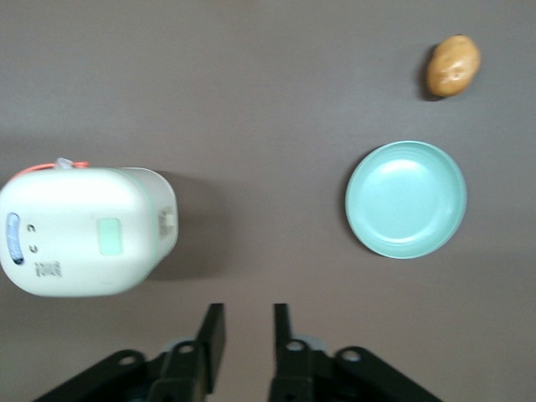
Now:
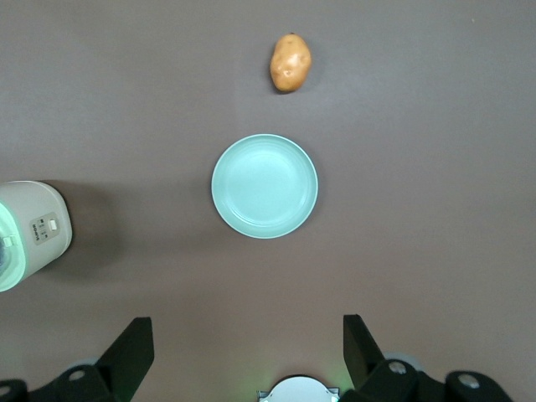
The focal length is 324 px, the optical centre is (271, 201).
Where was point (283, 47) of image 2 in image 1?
[453, 47]
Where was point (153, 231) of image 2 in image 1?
[268, 240]
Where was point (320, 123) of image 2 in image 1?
[469, 136]
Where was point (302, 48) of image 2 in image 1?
[473, 51]
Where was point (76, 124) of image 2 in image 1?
[203, 113]
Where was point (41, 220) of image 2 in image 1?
[163, 212]
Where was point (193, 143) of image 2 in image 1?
[329, 145]
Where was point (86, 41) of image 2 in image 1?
[230, 26]
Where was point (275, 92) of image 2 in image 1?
[423, 98]
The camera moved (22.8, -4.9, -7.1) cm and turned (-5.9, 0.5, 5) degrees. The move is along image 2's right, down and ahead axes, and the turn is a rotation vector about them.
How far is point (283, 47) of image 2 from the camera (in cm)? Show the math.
In image 1: (453, 47)
Lens distortion: small
With the camera's turn undone = (453, 47) rotated by (5.9, -0.5, -5) degrees = (444, -12)
Shift in x = 444 - 283 = 161 px
Pixels from centre = 444 - 271 = 173 px
Depth = (focal length × move right - pixels from centre × move ahead) / shift = (324 × 22.8 - 173 × (-7.1)) / 161 = (7387.2 - (-1228.3)) / 161 = 8615.5 / 161 = 53.5 cm
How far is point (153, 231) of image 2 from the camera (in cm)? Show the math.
In image 1: (268, 240)
Lens distortion: small
With the camera's turn undone = (268, 240) rotated by (5.9, -0.5, -5) degrees = (267, 207)
Shift in x = 267 - 153 = 114 px
Pixels from centre = 267 - 271 = -4 px
Depth = (focal length × move right - pixels from centre × move ahead) / shift = (324 × 22.8 - (-4) × (-7.1)) / 114 = (7387.2 - 28.4) / 114 = 7358.8 / 114 = 64.6 cm
